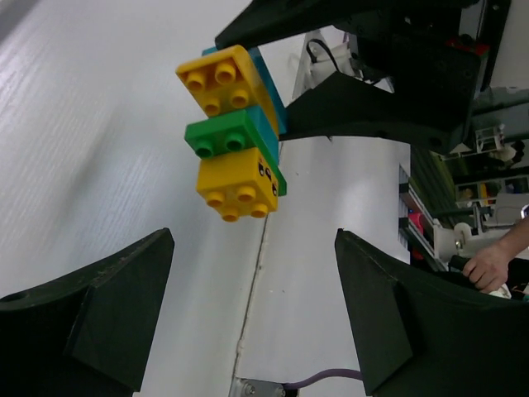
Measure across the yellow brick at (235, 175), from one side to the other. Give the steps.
Physical size ~ 3.2 cm
Edges: (230, 153), (244, 215)
Size in pixels = sqrt((244 - 230)**2 + (215 - 153)**2) = 64 px
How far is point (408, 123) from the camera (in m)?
0.189
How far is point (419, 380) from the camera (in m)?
0.074
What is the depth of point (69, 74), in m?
0.263
